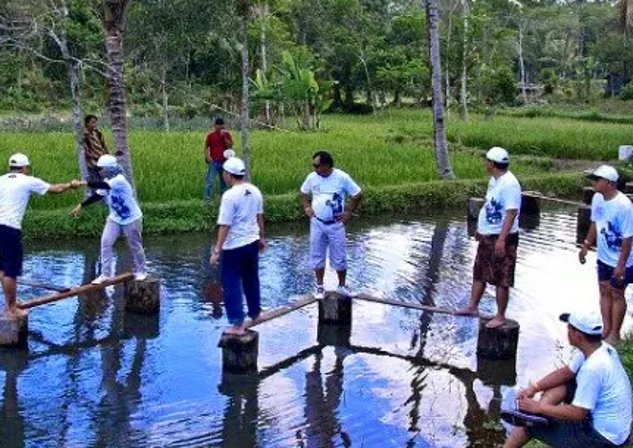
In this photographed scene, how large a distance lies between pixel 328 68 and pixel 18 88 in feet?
43.7

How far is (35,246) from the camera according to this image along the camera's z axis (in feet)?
39.3

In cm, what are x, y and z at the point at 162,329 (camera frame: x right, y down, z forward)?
(-148, 102, 838)

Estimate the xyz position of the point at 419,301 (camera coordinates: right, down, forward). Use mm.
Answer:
(1128, 853, 9487)

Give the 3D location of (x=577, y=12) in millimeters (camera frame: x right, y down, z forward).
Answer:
(17885, -14470, 58757)

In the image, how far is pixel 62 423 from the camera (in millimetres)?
6185

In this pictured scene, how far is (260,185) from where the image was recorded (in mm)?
15005

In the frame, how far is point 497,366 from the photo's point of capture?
24.4ft

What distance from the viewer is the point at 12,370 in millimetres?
7239

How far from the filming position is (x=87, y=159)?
41.9 feet

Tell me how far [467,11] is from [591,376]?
107 feet

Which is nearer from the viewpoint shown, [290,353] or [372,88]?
[290,353]

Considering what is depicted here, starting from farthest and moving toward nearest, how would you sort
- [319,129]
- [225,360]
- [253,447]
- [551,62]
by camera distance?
[551,62] > [319,129] > [225,360] > [253,447]

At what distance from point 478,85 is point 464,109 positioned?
6.84 metres

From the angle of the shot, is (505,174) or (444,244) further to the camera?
(444,244)

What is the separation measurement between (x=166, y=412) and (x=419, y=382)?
206cm

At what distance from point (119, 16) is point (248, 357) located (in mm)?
6126

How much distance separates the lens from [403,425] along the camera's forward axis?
6.25m

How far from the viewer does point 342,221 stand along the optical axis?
28.1 ft

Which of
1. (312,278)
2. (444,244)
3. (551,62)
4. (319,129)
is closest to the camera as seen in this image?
(312,278)

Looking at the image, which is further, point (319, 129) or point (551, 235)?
point (319, 129)

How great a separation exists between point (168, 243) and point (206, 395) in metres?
5.88

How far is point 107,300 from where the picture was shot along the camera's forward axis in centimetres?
937
